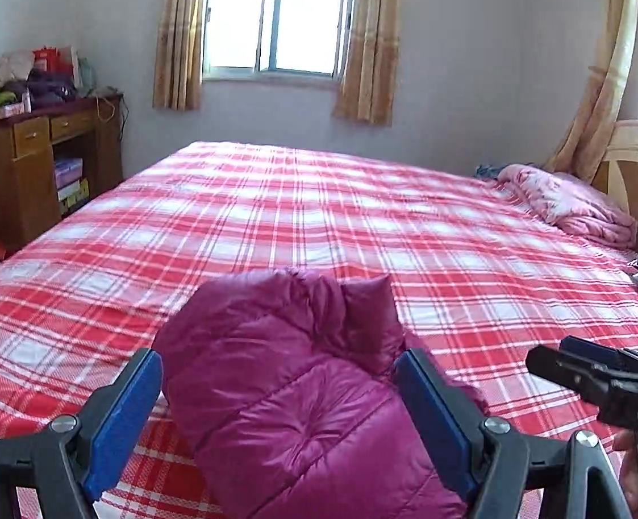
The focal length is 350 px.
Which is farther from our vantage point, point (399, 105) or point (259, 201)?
point (399, 105)

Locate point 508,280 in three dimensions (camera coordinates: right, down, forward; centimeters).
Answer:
(38.3, 4.2, 63.1)

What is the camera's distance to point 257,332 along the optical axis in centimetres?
25.5

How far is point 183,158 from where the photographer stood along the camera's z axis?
3.826 feet

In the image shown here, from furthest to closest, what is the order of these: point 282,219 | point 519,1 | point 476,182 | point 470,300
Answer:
point 519,1 > point 476,182 > point 282,219 > point 470,300

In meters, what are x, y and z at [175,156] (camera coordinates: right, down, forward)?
(-0.539, -0.397, 1.214)

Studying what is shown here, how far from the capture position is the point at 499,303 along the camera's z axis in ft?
1.797

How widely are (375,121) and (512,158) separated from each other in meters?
1.077

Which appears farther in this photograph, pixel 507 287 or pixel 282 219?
pixel 282 219

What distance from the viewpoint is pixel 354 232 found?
0.732m

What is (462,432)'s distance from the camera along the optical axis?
2.98 inches

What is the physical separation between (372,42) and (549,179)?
4.649 ft

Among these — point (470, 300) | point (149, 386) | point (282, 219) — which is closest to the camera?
point (149, 386)

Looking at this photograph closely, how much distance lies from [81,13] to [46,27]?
35.2 centimetres

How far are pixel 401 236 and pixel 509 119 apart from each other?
2142 mm

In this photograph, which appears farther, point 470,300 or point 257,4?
point 257,4

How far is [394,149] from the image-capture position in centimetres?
232.5

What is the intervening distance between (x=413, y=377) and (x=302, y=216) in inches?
27.10

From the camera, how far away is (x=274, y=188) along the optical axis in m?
0.938

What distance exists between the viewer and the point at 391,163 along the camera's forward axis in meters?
1.529

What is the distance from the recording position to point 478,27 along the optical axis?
6.281ft

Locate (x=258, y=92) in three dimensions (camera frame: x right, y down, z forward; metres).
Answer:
(-0.388, -1.141, 2.170)

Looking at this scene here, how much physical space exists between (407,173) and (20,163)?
1.822 metres
